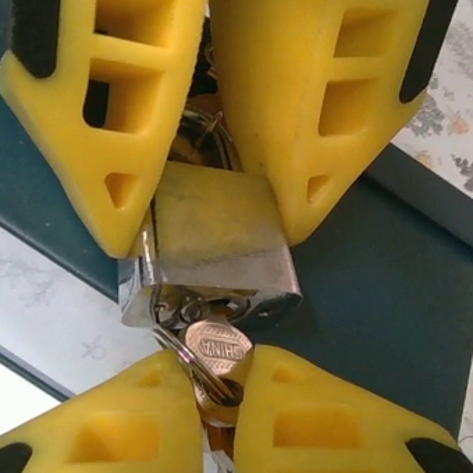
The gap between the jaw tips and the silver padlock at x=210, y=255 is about twenty-two millimetres.
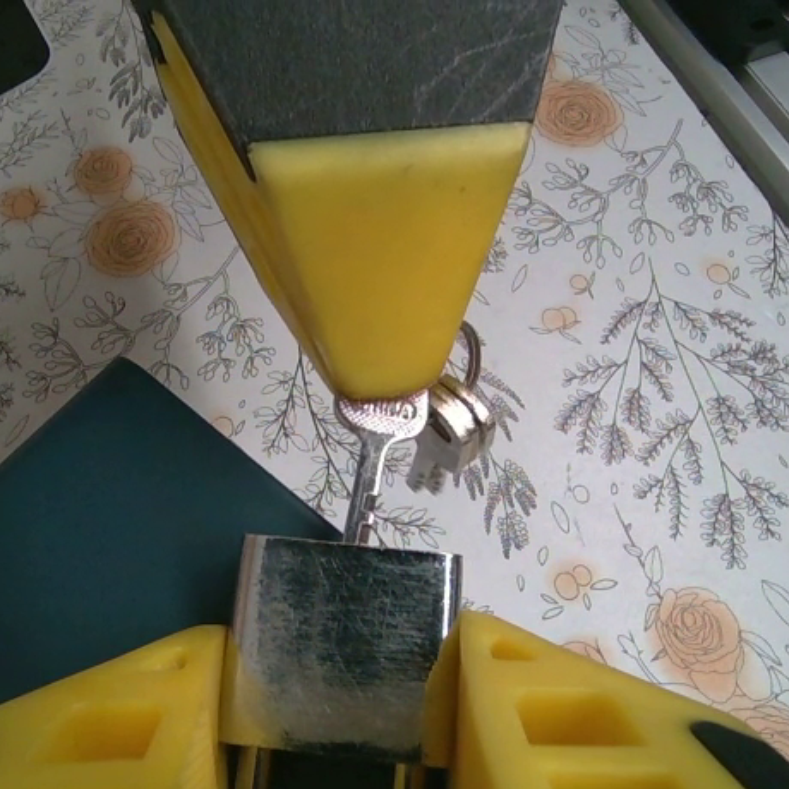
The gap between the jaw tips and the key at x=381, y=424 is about thirty-four millimetres.
